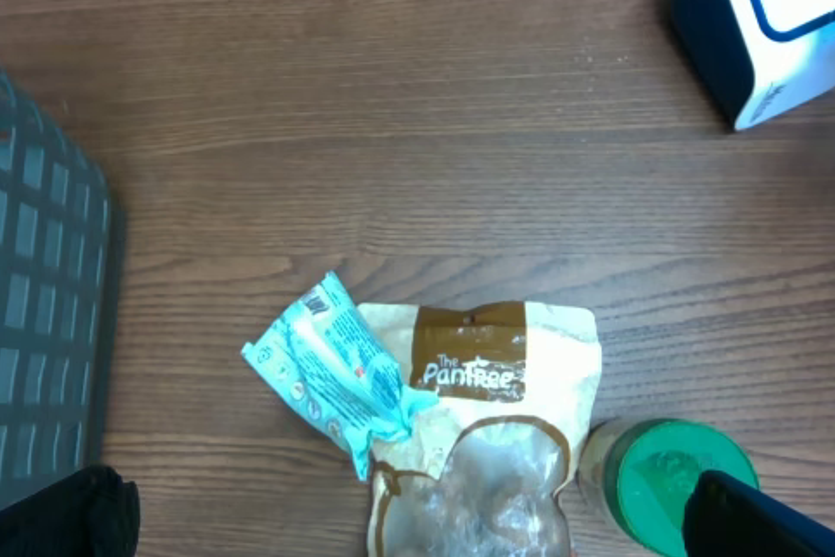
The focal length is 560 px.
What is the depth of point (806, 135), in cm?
37.2
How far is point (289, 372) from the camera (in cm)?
34.2
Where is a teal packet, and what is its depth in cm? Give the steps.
Position in the image: (318, 358)
Edges: (301, 416), (381, 345)
Apparent size = √((381 − 301)² + (416 − 345)²) = 107 px
Actual size ≈ 6.5 cm
Depth = focal length × actual size / apparent size = 560 × 6.5 / 107 = 34.0 cm
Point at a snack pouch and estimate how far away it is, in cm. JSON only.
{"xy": [469, 535], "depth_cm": 31.3}
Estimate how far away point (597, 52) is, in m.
0.398
